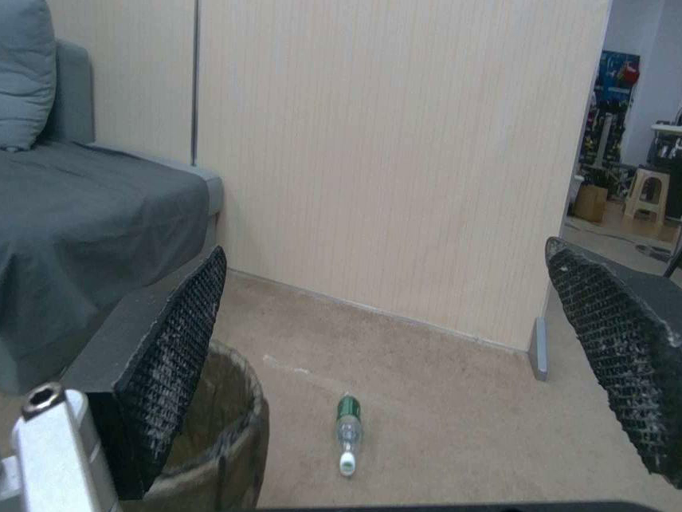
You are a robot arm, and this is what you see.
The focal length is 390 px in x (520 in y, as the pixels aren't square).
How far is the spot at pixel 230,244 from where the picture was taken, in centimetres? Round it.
153 centimetres.
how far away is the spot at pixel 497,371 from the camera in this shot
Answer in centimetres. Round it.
The camera is 121 centimetres from the spot at pixel 497,371.
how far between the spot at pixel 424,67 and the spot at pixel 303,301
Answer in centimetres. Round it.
Straight line: 72 centimetres.
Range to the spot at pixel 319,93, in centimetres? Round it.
The camera is 132 centimetres from the spot at pixel 319,93.
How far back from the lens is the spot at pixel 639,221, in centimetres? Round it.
Looks like 376 centimetres.
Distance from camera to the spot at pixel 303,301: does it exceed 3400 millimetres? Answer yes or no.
No.
